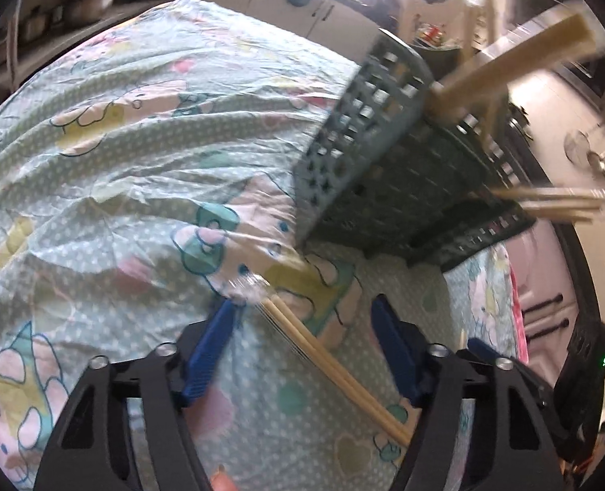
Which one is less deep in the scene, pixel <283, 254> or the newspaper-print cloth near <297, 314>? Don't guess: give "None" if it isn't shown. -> None
What depth would a depth sensor at the camera report for pixel <186, 219> (millimetres)? Digits only. -> 122
Give a pixel on a patterned cloth, and its distance along the optical axis in millimetres. Don't guess: give "None" if it isn't shown. -> <137, 145>, 122 mm
What's the 3D distance pixel <218, 440> to pixel <380, 233> (millimetres)? Digits only. -> 149
